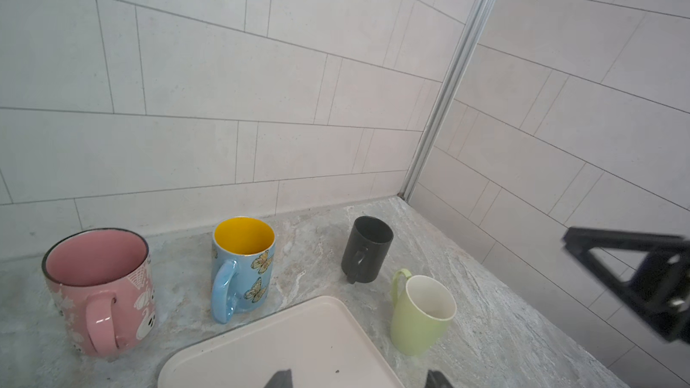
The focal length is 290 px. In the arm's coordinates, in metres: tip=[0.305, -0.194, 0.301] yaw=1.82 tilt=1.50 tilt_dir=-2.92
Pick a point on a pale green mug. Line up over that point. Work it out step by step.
Pale green mug: at (423, 317)
Where the gripper would land: below the picture
Error right in the picture ≈ 0.156 m
Error up in the picture ≈ 0.225 m
Picture right, in the arm's axes = (cos(yaw), sin(yaw)) = (cos(1.82), sin(1.82)) = (-0.247, 0.969)
Picture up, in the arm's axes = (-sin(yaw), cos(yaw)) = (-0.969, -0.247)
Move = error right × picture right + error up × picture up = 0.156 × (-0.247, 0.969) + 0.225 × (-0.969, -0.247) = (-0.257, 0.096) m
Target = tip + move = (0.305, -0.194) + (-0.257, 0.096) = (0.048, -0.098) m
Length of the move = √((-0.257)² + 0.096²) = 0.274 m
Already lined up (within 0.02 m)? 0.274 ≥ 0.02, so no
